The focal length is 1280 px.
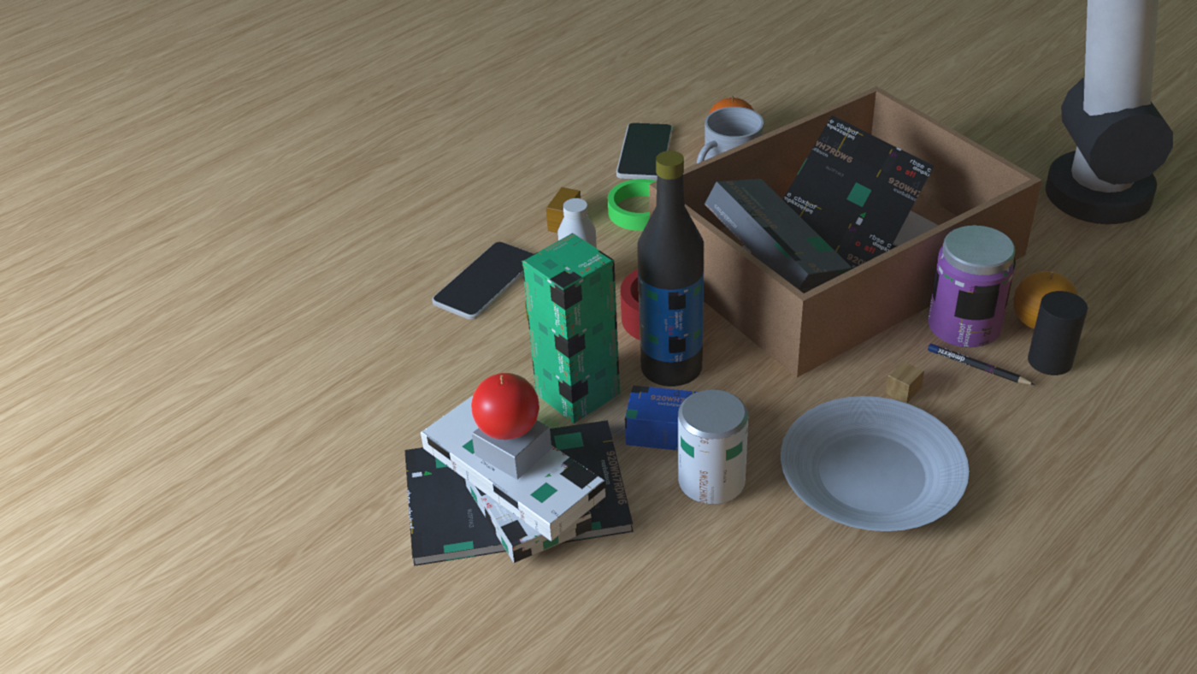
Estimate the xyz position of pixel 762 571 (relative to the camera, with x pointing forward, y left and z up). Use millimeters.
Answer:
(1332, -170, -244)

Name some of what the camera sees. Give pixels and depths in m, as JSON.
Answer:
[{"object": "box", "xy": [775, 233], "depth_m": 1.573}, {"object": "phone", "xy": [482, 281], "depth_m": 1.706}]

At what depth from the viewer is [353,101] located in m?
2.09

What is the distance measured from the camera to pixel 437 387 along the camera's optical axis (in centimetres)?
156.7

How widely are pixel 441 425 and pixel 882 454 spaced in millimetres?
495

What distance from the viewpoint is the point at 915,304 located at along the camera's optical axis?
63.71 inches

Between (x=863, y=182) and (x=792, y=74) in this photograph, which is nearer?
(x=863, y=182)

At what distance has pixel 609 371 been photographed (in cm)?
150.5

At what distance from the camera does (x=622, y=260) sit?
1.74 m

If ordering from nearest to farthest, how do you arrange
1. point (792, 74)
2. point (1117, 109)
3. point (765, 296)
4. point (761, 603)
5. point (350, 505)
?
1. point (761, 603)
2. point (350, 505)
3. point (765, 296)
4. point (1117, 109)
5. point (792, 74)

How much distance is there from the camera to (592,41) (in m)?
2.21

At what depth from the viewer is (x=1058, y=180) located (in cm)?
177.8

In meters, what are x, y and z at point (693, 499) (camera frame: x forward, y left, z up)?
(1.404, -0.104, -0.177)

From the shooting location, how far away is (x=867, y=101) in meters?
1.82

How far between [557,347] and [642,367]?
15.4cm

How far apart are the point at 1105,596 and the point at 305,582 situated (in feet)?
2.69

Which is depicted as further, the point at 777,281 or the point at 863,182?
the point at 863,182

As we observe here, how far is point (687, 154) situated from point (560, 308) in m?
0.61
